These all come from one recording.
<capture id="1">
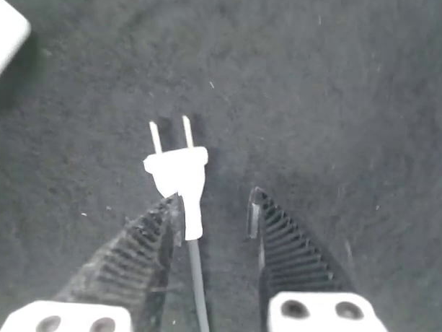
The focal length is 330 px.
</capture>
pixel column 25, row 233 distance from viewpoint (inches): 5.6
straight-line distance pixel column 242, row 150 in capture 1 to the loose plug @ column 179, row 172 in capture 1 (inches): 1.1
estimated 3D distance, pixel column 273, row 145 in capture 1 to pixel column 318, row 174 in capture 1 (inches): 1.0
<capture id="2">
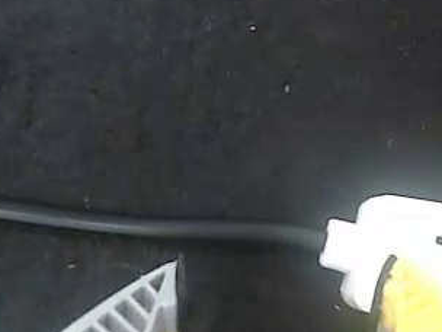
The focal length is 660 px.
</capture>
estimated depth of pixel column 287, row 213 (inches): 6.5
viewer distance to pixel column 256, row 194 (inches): 6.5
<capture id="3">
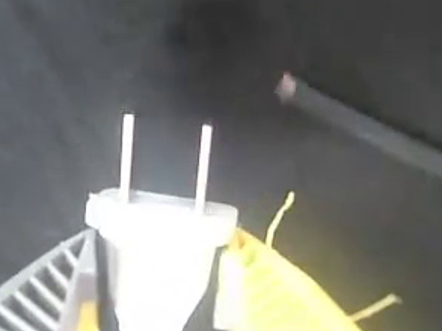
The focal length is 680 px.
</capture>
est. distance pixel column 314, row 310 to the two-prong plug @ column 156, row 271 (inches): 1.1
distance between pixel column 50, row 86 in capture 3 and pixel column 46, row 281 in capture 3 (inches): 1.9
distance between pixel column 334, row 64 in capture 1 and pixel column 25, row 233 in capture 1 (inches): 5.8
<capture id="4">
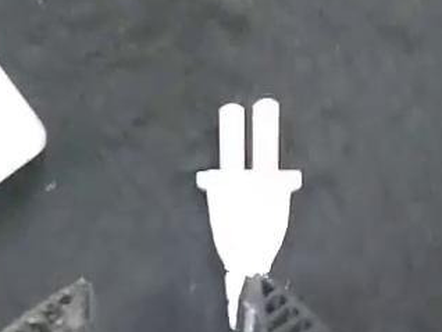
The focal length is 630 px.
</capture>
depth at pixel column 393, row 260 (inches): 6.5
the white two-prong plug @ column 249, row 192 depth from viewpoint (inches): 5.9
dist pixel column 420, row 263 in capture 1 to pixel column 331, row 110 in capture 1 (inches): 3.5
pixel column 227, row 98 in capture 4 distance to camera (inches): 6.1
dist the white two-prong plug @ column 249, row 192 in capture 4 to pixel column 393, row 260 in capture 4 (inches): 1.8
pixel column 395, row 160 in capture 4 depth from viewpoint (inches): 6.5
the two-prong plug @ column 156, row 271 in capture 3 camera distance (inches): 4.7
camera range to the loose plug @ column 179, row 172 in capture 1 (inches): 5.1
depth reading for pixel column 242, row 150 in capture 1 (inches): 5.5
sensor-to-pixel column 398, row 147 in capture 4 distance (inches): 6.5
